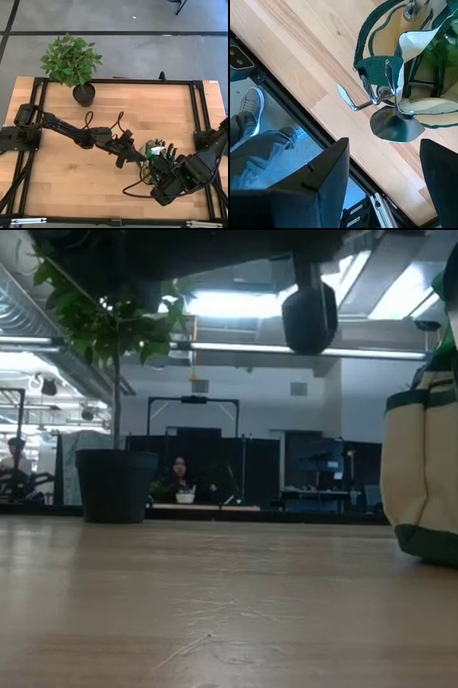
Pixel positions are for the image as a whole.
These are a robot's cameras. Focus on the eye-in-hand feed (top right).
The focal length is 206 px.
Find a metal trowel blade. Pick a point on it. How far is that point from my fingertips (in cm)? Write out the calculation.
Where the fingertips would meet: at (388, 148), depth: about 10.9 cm
Metal trowel blade: at (397, 123), depth: about 17.6 cm
Forward = object depth - fingertip depth = 17.6 - 10.9 = 6.7 cm
Right of the fingertips: about 1.5 cm
Down from the fingertips: about -0.9 cm
Straight-line distance = sqrt(forward^2 + right^2 + down^2) = sqrt(6.7^2 + 1.5^2 + (-0.9)^2) = 6.9 cm
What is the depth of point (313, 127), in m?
0.352
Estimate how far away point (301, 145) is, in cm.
131.4
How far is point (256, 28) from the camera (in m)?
0.316
